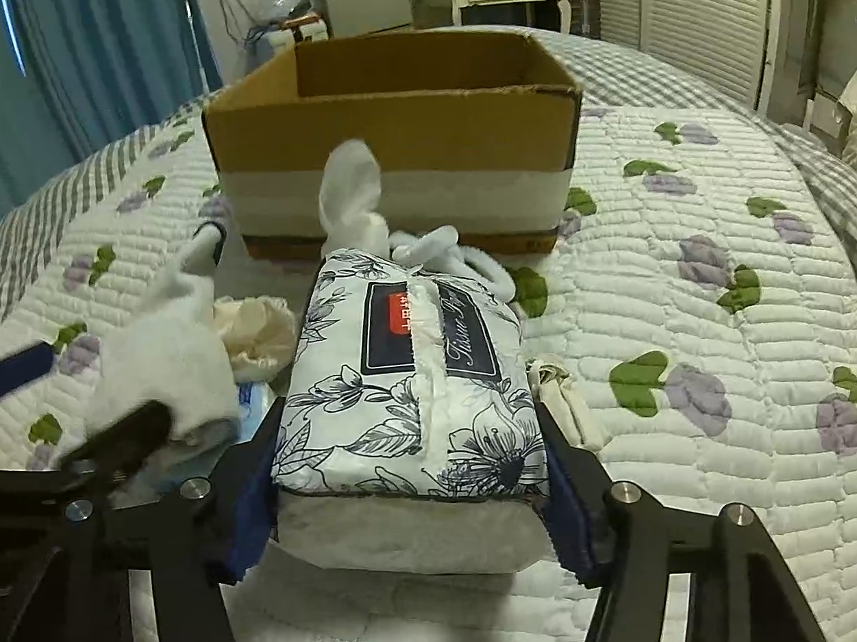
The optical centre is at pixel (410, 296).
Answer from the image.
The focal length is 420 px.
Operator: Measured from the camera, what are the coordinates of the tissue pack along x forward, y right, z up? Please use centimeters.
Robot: [9.8, 0.1, -2.1]
